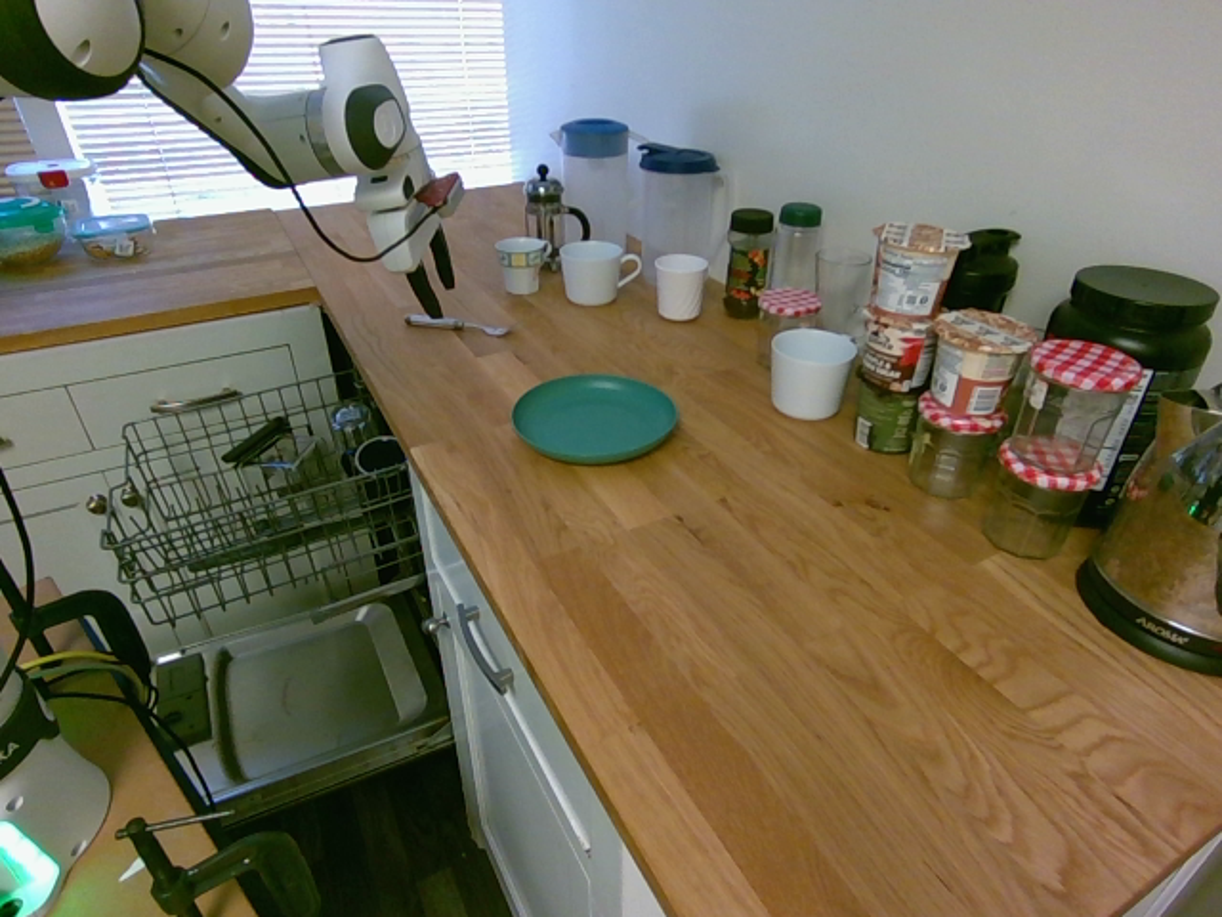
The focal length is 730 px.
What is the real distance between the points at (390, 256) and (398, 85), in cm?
19.9
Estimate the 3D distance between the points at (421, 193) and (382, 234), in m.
0.088
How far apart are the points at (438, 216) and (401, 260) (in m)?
0.140
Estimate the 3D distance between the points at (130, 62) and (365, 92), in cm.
35.9
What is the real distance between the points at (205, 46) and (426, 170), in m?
0.362
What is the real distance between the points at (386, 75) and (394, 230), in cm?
17.2
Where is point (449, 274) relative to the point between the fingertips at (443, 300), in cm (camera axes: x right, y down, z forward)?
0.5, -4.3, 1.6
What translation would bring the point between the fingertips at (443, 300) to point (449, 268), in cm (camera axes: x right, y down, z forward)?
0.6, -5.0, 0.9
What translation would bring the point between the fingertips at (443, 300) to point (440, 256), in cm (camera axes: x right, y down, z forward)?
-0.5, -6.4, -0.2
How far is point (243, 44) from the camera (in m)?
0.618
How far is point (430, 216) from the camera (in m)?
1.003
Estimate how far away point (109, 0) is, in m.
0.443
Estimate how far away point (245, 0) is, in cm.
61.0
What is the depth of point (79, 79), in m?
0.449
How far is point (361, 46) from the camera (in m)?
0.827
